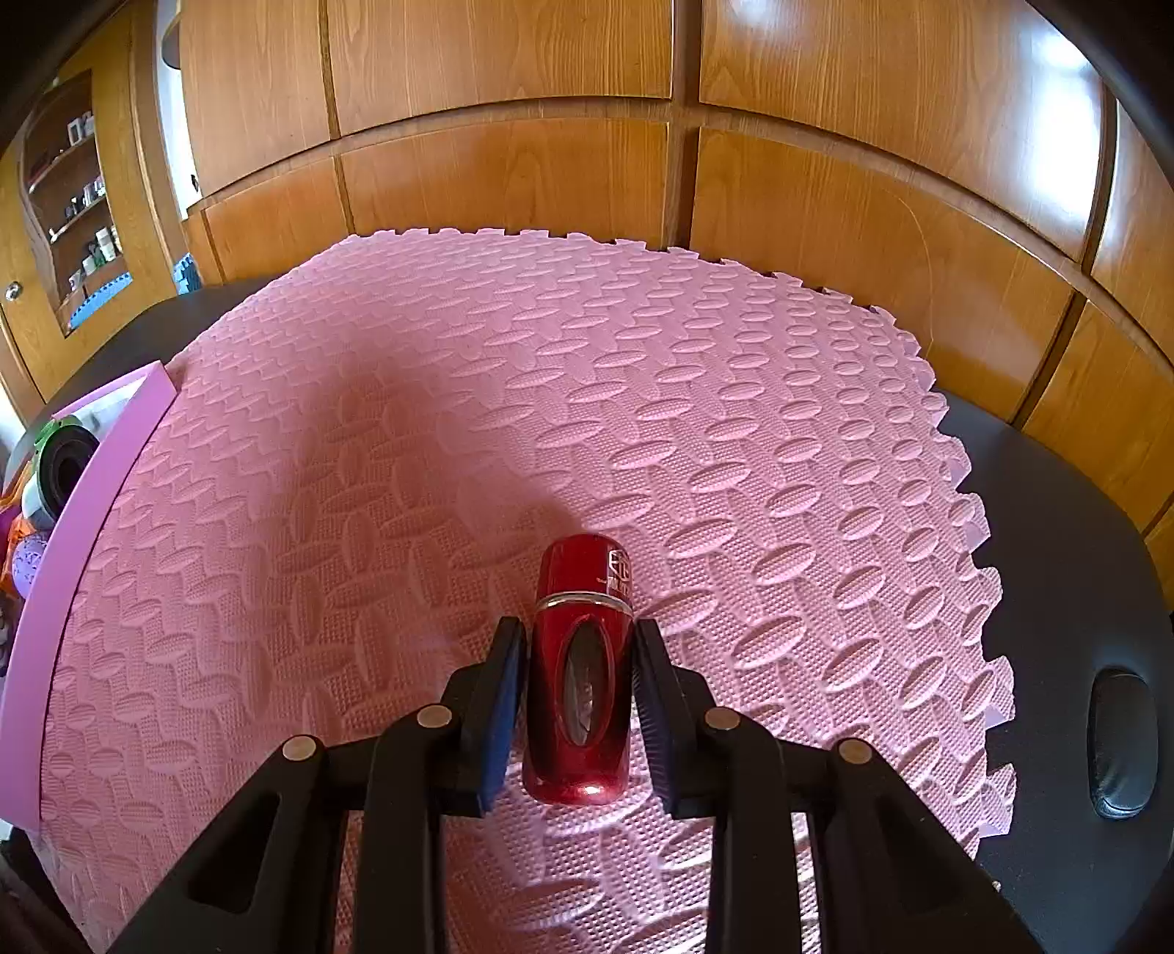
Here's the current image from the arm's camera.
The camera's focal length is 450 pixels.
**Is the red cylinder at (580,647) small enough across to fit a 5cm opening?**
Yep.

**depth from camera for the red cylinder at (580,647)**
10.4cm.

